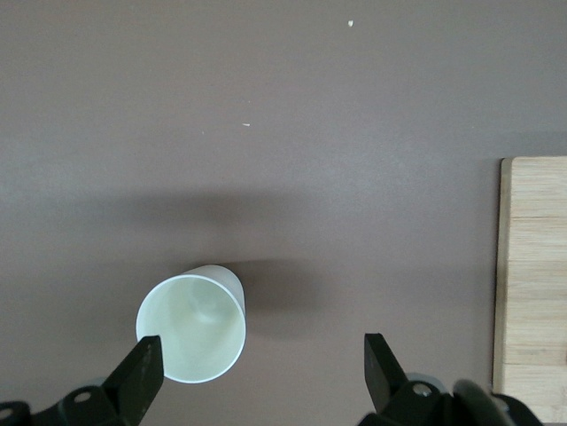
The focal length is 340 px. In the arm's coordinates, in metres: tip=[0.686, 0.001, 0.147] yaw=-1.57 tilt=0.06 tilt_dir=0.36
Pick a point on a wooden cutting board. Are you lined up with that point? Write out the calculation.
Wooden cutting board: at (530, 332)
Going straight down, the gripper lands at: (276, 271)
Gap right in the picture ≈ 0.225 m
Gap up in the picture ≈ -0.054 m
Picture right, in the arm's axes = (cos(yaw), sin(yaw)) = (cos(-1.57), sin(-1.57)) = (0.001, -1.000)
Picture up, in the arm's axes = (-sin(yaw), cos(yaw)) = (1.000, 0.001)
Move = gap right × picture right + gap up × picture up = 0.225 × (0.001, -1.000) + (-0.054) × (1.000, 0.001) = (-0.054, -0.225) m
Target = tip + move = (0.686, 0.001) + (-0.054, -0.225) = (0.632, -0.224) m
Distance to move = √((-0.054)² + (-0.225)²) = 0.231 m
Lined up (within 0.02 m)? 0.231 ≥ 0.02, so no
